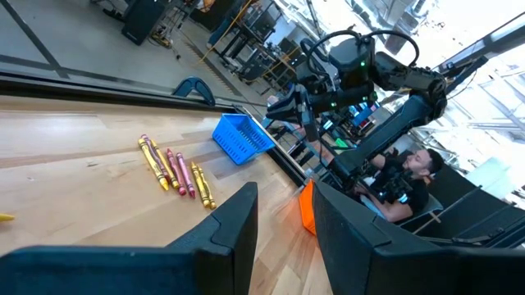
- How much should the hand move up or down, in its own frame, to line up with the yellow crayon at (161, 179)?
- You'd move 10.1 centimetres down.
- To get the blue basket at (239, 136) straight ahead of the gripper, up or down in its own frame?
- Go down.
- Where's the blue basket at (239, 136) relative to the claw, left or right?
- Left, that's it.
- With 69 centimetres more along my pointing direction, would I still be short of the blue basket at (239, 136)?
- no
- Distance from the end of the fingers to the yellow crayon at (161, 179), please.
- Approximately 28.5 centimetres.
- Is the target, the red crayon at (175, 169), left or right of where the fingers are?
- Left for the red crayon at (175, 169).
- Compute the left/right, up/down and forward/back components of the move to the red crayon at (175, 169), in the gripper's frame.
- The gripper should go 14.1 centimetres left, 10.4 centimetres down and 26.0 centimetres forward.
